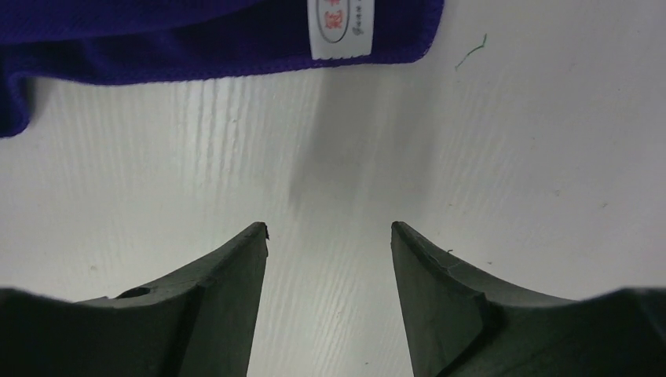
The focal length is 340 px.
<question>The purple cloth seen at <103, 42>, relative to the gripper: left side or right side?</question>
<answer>The side of the gripper that the purple cloth seen at <103, 42> is on is the left.</answer>
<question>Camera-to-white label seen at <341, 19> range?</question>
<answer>From the viewpoint of this photo, the white label seen at <341, 19> is 13.4 centimeters away.</answer>
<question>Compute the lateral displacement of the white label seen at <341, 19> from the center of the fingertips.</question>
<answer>Lining my fingers up with the white label seen at <341, 19> takes a sideways move of 0.5 centimeters to the right.</answer>
